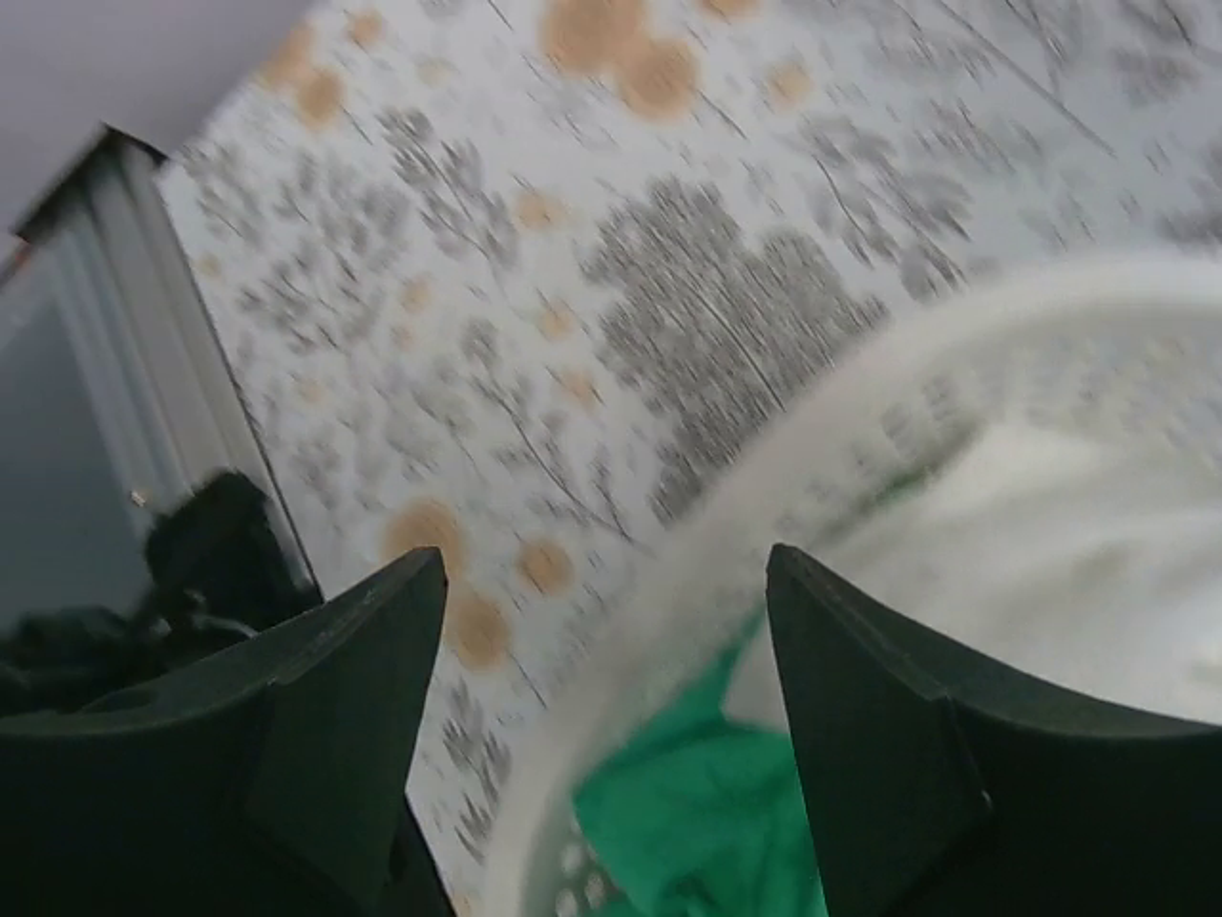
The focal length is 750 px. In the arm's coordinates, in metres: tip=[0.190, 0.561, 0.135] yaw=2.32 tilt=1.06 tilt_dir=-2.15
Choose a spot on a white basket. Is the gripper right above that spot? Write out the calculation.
White basket: pixel (1100, 348)
Going straight down, the gripper lands at: (744, 567)
Gap right in the picture ≈ 0.105 m
Gap up in the picture ≈ 0.059 m
Picture right, in the arm's axes = (cos(yaw), sin(yaw)) = (cos(2.32), sin(2.32)) = (-0.681, 0.732)
Picture up, in the arm's axes = (-sin(yaw), cos(yaw)) = (-0.732, -0.681)
Move = gap right × picture right + gap up × picture up = 0.105 × (-0.681, 0.732) + 0.059 × (-0.732, -0.681) = (-0.115, 0.037) m
New position = tip + move = (0.190, 0.561) + (-0.115, 0.037) = (0.075, 0.598) m
Distance to move = √((-0.115)² + 0.037²) = 0.121 m
Lined up (within 0.02 m)? 0.121 ≥ 0.02, so no
